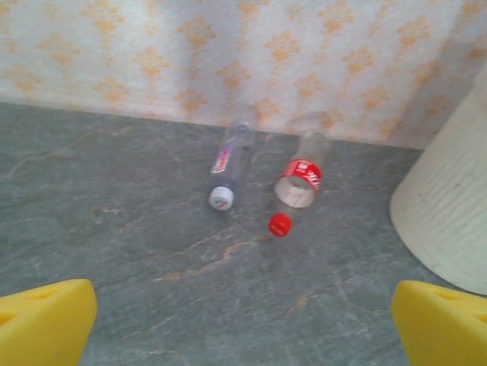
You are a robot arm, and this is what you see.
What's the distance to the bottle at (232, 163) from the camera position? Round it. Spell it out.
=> forty-four centimetres
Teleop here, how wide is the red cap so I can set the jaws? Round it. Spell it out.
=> three centimetres
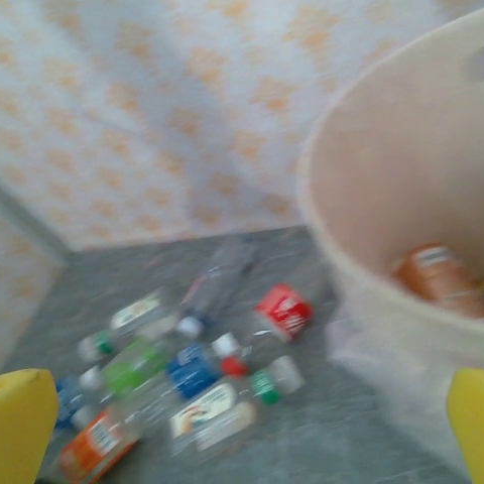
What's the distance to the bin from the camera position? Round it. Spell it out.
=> thirty-three centimetres
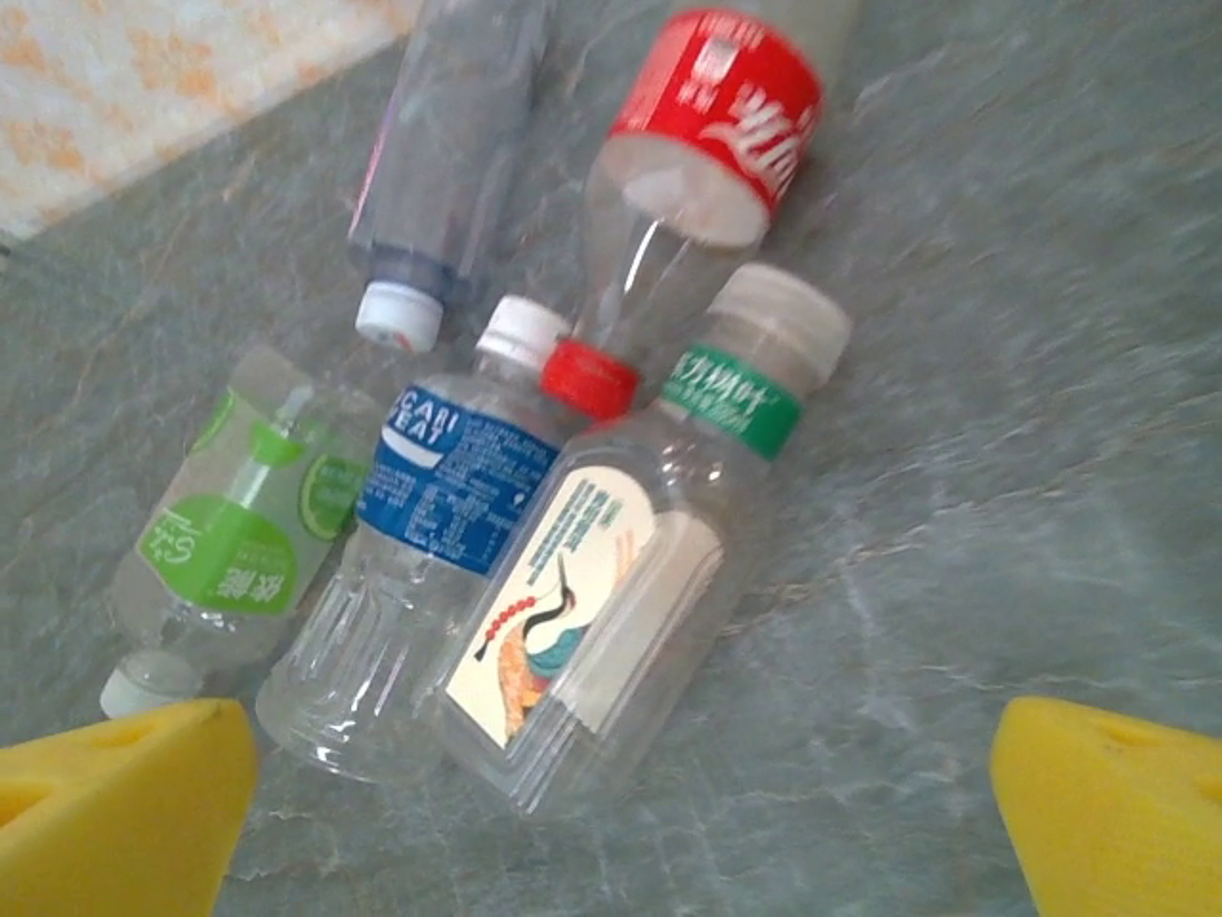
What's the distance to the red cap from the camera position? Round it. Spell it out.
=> twenty-three centimetres
